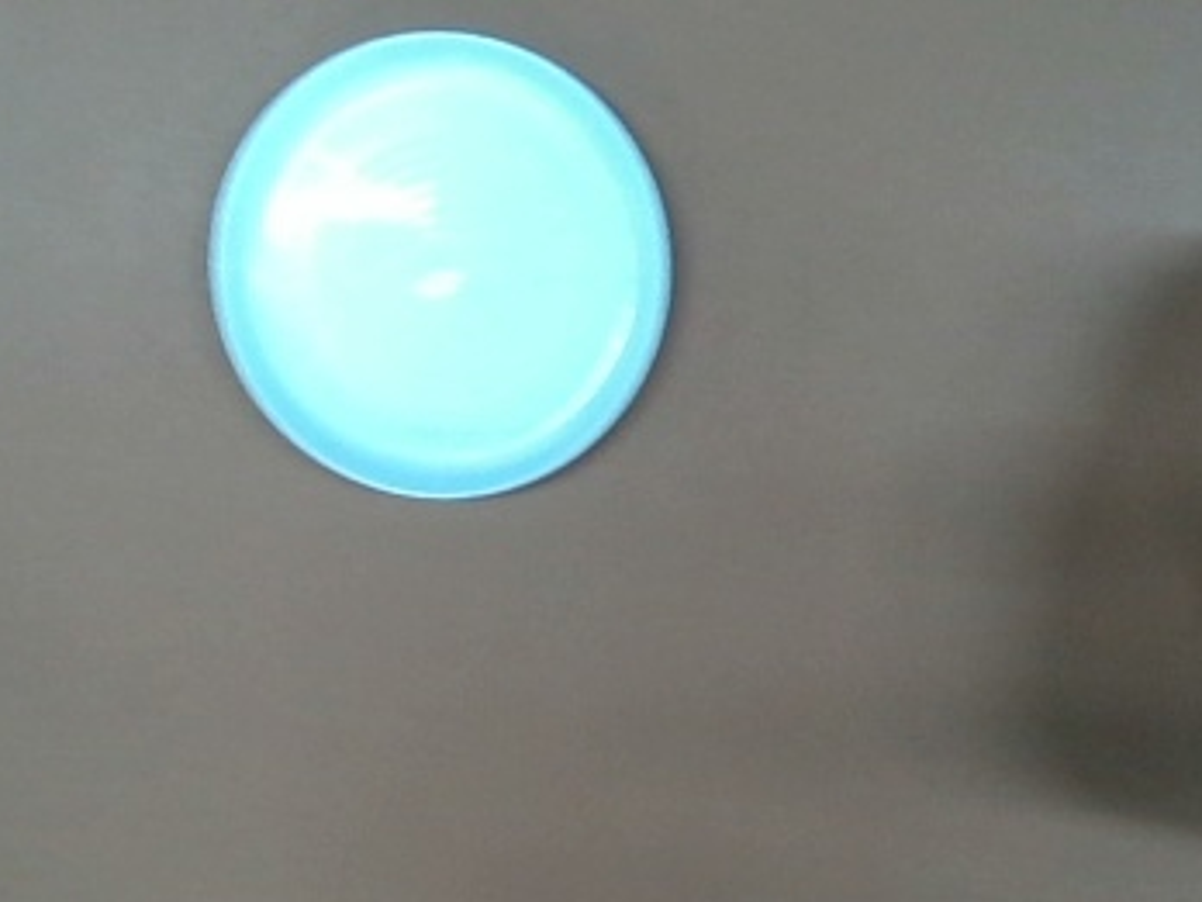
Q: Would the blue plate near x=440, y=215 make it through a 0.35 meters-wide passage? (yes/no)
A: yes
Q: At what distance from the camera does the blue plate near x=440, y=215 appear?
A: From the viewpoint of this photo, the blue plate near x=440, y=215 is 549 millimeters away.
